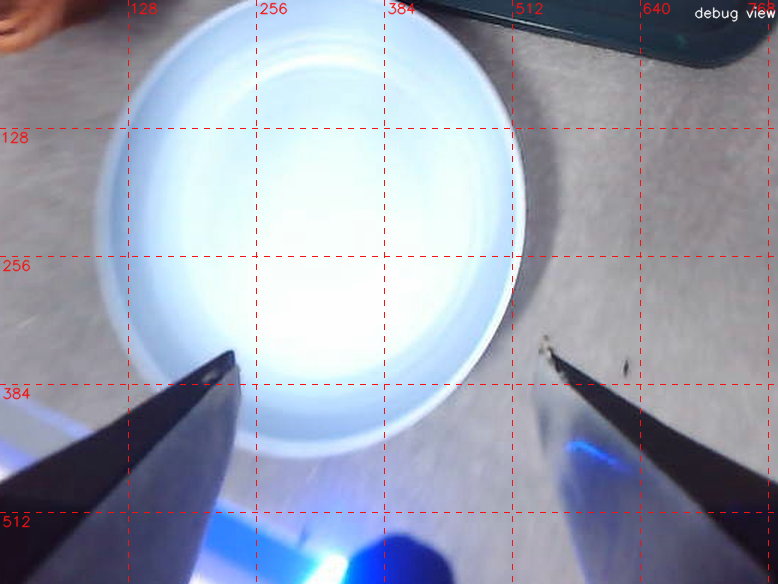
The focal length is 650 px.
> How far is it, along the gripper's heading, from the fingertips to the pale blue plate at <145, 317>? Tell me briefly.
6.9 inches or so.
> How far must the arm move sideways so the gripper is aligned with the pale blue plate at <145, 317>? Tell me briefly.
That's 4.7 inches left.
